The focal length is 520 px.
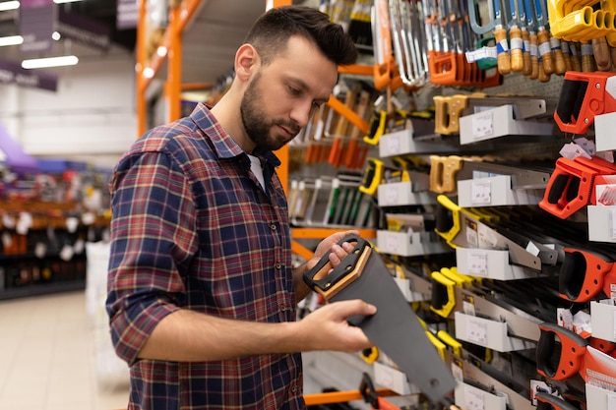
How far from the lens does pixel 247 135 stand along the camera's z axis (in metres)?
1.38

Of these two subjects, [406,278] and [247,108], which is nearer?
[247,108]

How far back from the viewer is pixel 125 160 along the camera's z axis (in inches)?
45.9

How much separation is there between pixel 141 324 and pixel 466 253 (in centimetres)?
140

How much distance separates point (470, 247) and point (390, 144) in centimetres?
71

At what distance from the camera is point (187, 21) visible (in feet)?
13.1

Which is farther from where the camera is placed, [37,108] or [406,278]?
[37,108]

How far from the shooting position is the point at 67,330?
6262 mm

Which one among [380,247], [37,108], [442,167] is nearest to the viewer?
[442,167]

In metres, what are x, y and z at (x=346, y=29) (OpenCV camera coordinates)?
(0.22, -1.01, 3.02)

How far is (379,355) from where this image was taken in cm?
272

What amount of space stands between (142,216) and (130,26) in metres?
7.72

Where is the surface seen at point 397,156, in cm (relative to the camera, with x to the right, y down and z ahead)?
(46, -25, 270)

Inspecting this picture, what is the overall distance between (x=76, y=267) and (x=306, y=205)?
284 inches

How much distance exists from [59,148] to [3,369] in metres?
11.8

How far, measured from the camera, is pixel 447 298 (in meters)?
2.35

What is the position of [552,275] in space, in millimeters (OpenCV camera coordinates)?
(858, 249, 1842)

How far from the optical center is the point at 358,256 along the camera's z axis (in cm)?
128

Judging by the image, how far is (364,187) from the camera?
2.79 meters

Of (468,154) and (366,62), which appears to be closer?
(468,154)

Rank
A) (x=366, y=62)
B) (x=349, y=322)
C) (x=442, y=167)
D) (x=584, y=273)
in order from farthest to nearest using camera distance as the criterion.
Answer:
(x=366, y=62)
(x=442, y=167)
(x=584, y=273)
(x=349, y=322)

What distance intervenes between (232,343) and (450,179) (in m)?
1.41

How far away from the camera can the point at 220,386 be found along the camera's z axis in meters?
1.25
